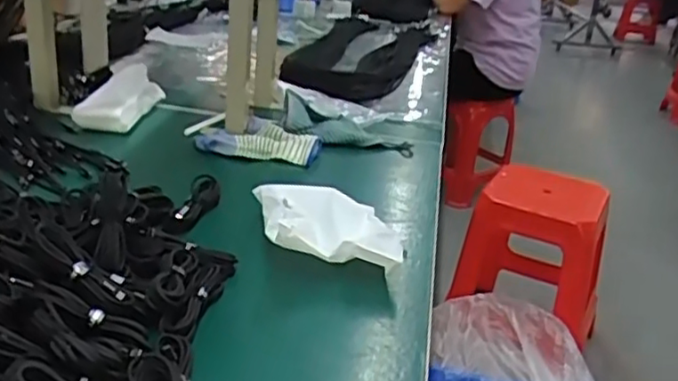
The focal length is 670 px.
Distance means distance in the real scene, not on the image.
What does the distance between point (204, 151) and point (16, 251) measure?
43.8 centimetres

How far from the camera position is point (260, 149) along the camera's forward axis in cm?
101.1

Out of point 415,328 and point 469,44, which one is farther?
point 469,44

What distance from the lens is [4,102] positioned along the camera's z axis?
3.309 ft

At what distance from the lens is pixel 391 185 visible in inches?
38.96

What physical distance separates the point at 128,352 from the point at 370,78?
835 millimetres

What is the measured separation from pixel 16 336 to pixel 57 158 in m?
0.460

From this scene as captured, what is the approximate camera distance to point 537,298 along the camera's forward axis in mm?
2240

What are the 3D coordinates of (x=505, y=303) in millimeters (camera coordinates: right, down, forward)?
(402, 271, 1615)

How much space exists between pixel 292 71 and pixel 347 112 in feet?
0.714

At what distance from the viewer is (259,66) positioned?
3.974ft

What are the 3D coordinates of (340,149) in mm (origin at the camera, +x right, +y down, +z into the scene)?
(2, -67, 1086)

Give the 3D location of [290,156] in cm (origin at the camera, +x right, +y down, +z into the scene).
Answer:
(-7.5, -5.3, 103.4)

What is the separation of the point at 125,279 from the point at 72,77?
25.21 inches

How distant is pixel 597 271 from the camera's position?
213.3cm

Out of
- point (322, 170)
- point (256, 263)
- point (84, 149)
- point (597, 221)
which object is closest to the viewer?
point (256, 263)

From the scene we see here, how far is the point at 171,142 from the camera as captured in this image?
3.508 feet

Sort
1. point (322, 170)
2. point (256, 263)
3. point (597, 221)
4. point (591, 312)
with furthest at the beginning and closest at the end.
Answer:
point (591, 312)
point (597, 221)
point (322, 170)
point (256, 263)

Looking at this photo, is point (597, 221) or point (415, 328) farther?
point (597, 221)

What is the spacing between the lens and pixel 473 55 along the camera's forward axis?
2.094 m

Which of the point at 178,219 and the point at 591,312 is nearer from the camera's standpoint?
the point at 178,219

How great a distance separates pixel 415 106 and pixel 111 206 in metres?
0.767

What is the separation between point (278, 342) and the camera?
66.0 cm
